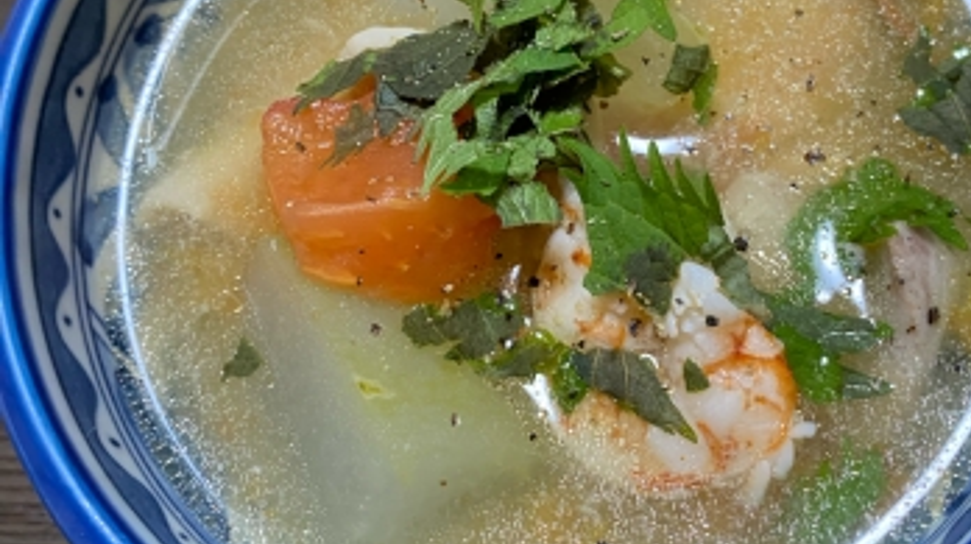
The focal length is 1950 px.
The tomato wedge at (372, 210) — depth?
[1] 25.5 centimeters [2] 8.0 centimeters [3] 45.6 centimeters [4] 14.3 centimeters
[1] 25.5 centimeters

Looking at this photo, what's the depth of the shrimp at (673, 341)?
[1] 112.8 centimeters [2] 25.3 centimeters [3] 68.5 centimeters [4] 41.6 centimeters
[2] 25.3 centimeters

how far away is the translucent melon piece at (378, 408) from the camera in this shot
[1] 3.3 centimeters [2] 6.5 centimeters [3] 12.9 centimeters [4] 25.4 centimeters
[4] 25.4 centimeters

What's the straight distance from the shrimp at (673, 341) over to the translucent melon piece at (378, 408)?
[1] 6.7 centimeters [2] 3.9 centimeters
[2] 3.9 centimeters

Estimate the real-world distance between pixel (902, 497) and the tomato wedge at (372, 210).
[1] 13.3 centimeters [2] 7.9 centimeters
[2] 7.9 centimeters

